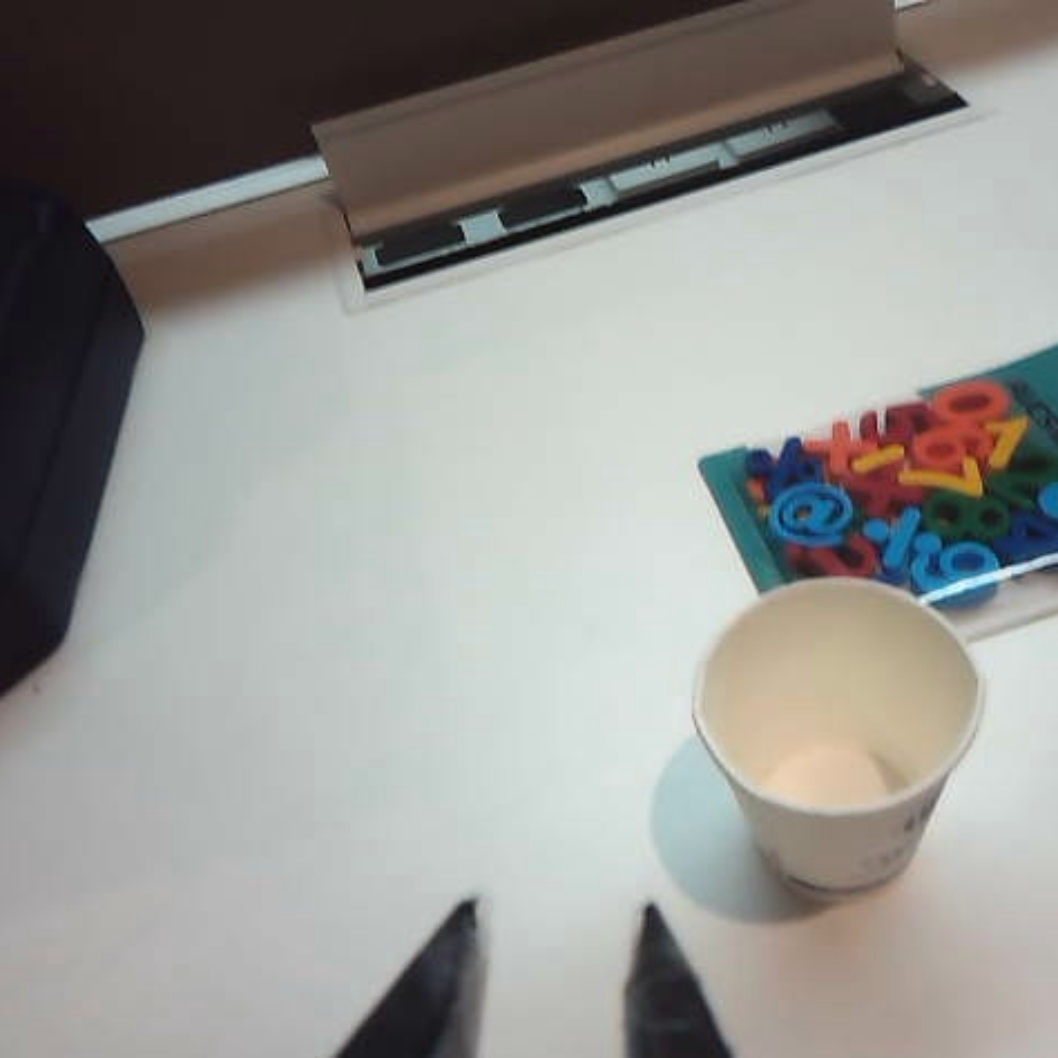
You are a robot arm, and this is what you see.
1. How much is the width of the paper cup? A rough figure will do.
That'd be about 3 inches.
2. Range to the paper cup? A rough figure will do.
Roughly 13 inches from the viewpoint.
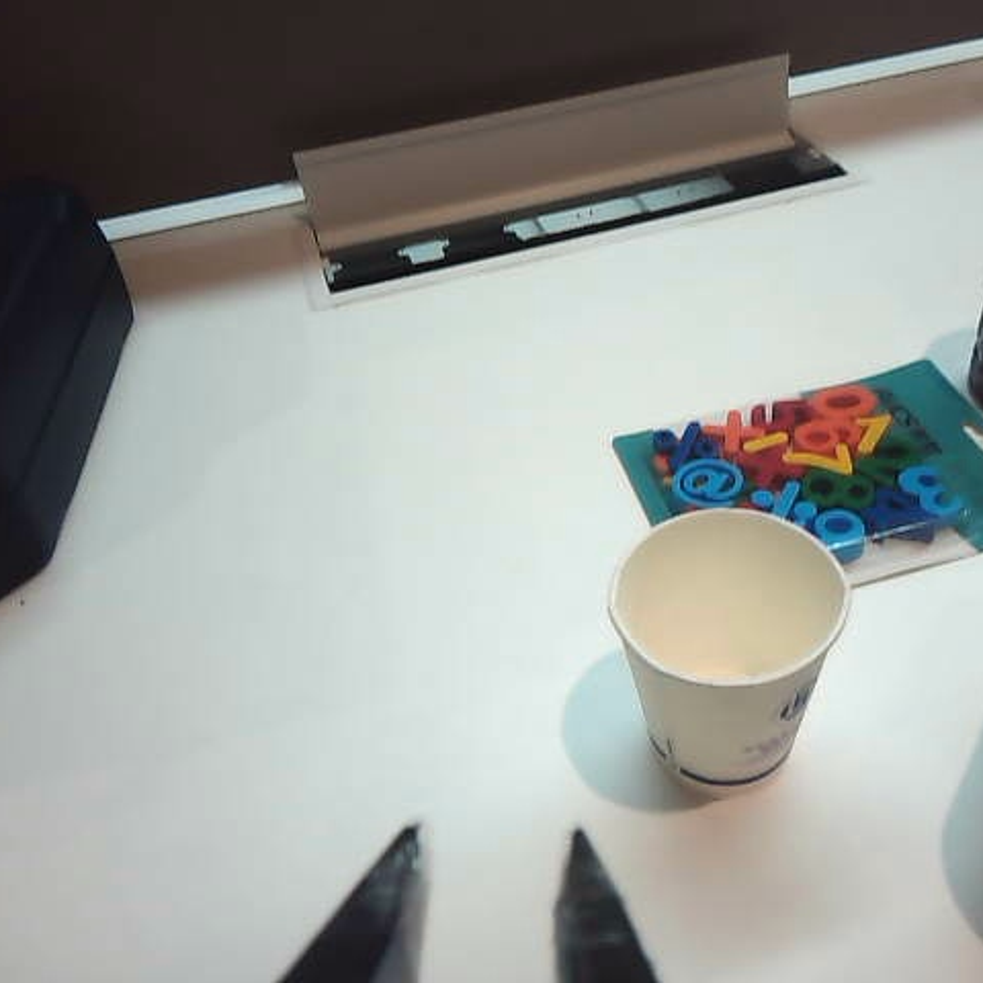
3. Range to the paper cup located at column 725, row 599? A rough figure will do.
Roughly 13 inches from the viewpoint.
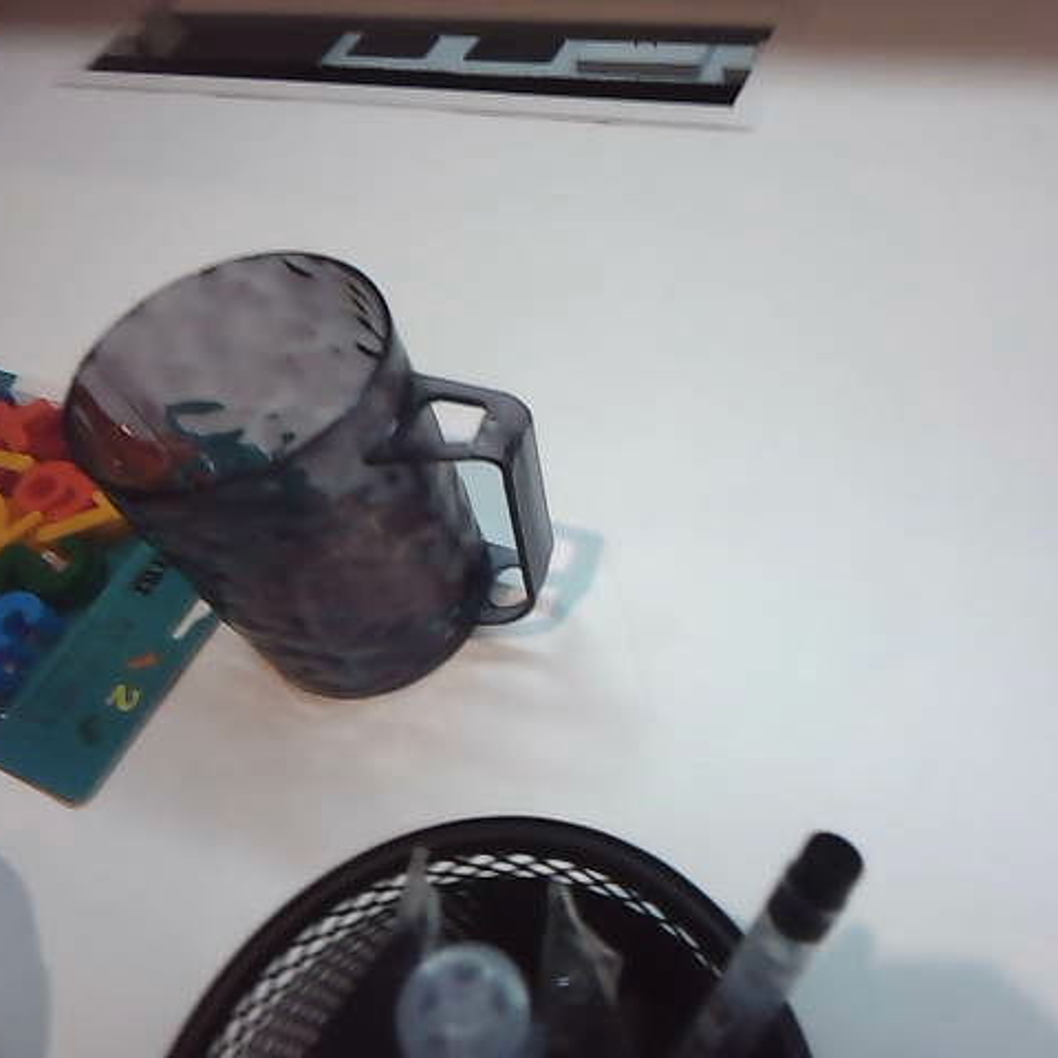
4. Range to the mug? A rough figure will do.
Roughly 11 inches from the viewpoint.
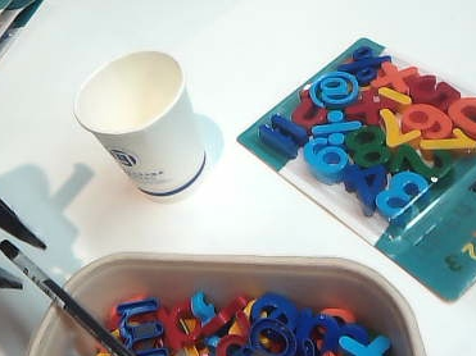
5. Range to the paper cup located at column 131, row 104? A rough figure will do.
Roughly 16 inches from the viewpoint.
